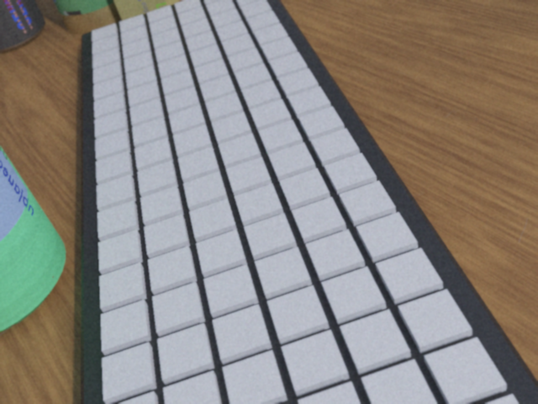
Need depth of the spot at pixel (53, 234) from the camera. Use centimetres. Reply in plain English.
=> The spot at pixel (53, 234) sits about 25.2 centimetres away.
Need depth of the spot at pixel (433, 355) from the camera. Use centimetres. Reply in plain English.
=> The spot at pixel (433, 355) sits about 17.3 centimetres away.
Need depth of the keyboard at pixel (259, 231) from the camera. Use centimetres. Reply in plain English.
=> The keyboard at pixel (259, 231) sits about 22.6 centimetres away.
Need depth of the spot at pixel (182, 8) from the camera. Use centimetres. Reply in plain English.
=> The spot at pixel (182, 8) sits about 39.3 centimetres away.
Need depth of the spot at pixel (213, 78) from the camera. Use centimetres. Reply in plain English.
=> The spot at pixel (213, 78) sits about 31.9 centimetres away.
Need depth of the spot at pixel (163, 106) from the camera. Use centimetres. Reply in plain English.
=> The spot at pixel (163, 106) sits about 31.5 centimetres away.
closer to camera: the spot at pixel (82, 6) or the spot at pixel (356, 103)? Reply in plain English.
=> The spot at pixel (356, 103), I think.
